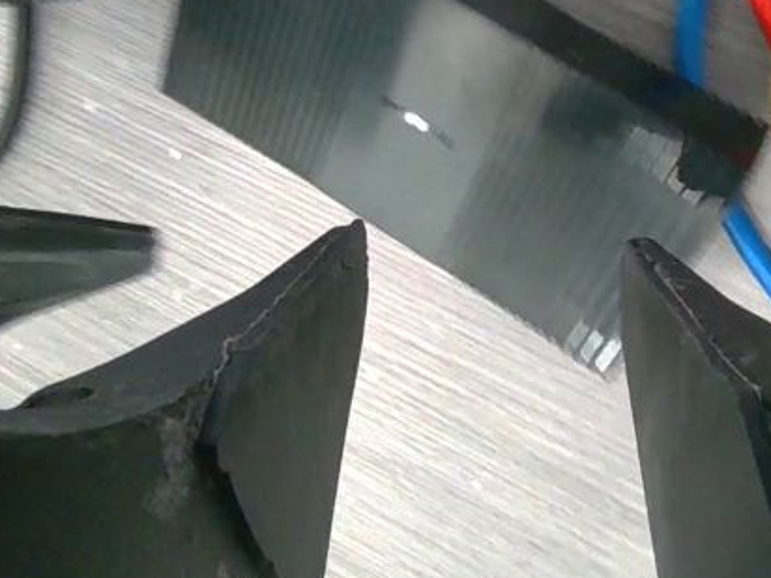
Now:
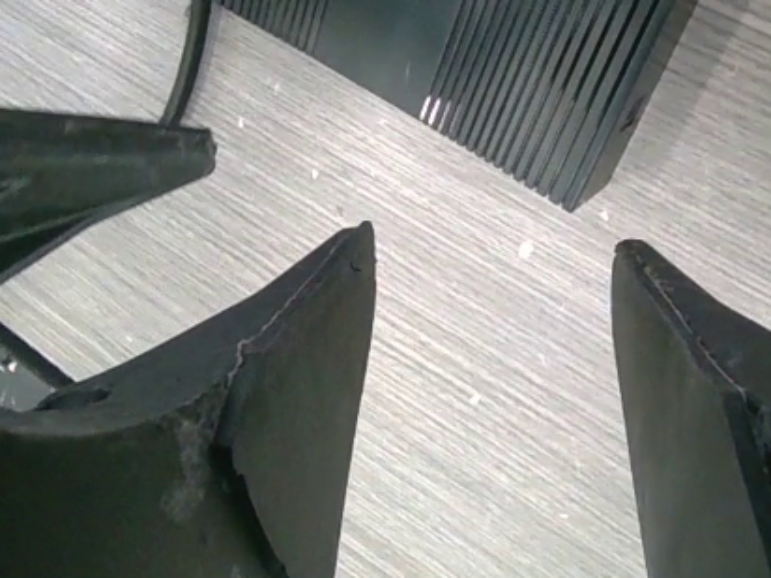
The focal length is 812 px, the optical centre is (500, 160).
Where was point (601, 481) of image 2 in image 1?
[511, 448]
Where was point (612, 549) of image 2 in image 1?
[529, 513]
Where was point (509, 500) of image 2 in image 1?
[421, 474]
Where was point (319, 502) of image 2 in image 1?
on the gripper
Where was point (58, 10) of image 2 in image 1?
out of view
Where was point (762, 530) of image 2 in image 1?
on the gripper
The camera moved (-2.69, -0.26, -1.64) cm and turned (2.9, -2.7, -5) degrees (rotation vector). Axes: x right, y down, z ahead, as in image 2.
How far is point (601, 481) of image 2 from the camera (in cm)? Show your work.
Match in image 1: (511, 448)
Lens distortion: small
Corrected for the turn = (511, 448) rotated by (-2.9, 2.7, 5) degrees = (522, 497)
Shift in x = 522 - 601 = -79 px
Pixels from centre = 522 - 500 = 22 px
Depth = (focal length * move right - pixels from centre * move ahead) / shift = (812 * (-2.69) - 22 * (-1.64)) / (-79) = (-2184.28 - (-36.08)) / (-79) = -2148.2 / (-79) = 27.2 cm
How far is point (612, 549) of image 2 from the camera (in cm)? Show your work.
Match in image 1: (529, 513)
Lens distortion: small
Corrected for the turn = (529, 513) rotated by (-2.9, 2.7, 5) degrees = (535, 567)
Shift in x = 535 - 612 = -77 px
Pixels from centre = 535 - 500 = 35 px
Depth = (focal length * move right - pixels from centre * move ahead) / shift = (812 * (-2.69) - 35 * (-1.64)) / (-77) = (-2184.28 - (-57.4)) / (-77) = -2126.88 / (-77) = 27.6 cm
